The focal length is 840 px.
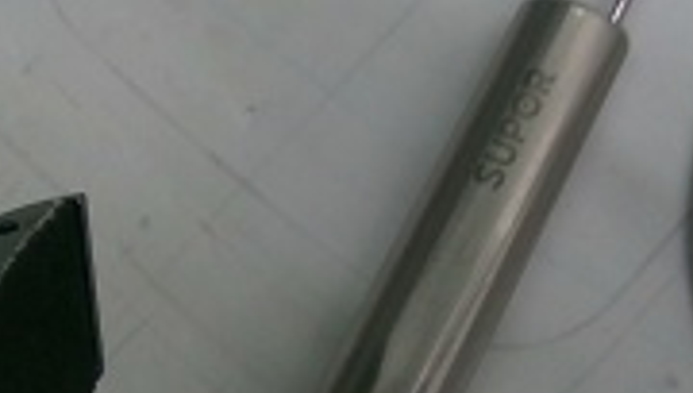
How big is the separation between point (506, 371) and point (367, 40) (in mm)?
70

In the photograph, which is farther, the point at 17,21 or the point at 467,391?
the point at 17,21

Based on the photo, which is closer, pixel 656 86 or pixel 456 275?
pixel 456 275

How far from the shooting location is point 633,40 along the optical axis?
0.17m

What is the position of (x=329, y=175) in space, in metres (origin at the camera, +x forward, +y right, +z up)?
(0.161, -0.003, 0.004)

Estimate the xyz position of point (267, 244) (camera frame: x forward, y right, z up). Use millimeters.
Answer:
(158, -15, -9)

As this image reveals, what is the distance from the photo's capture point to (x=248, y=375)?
152 millimetres

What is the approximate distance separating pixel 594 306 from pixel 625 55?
0.155 ft

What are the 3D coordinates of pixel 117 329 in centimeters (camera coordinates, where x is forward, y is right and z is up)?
(15.5, -4.3, -2.5)

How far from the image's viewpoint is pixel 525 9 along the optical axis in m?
0.16

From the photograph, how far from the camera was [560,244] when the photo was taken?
15.6 cm

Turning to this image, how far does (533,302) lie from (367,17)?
0.07 m

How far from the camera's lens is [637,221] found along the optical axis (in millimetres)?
156

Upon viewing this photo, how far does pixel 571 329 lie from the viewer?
0.15m

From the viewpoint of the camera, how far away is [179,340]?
0.15 m

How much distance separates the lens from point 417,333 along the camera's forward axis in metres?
0.14

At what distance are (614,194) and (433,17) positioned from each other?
50 millimetres

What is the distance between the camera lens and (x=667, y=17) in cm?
16.7

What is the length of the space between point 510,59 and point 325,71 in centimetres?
3.6

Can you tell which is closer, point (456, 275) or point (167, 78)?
point (456, 275)

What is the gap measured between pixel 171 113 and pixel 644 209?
9.3 centimetres
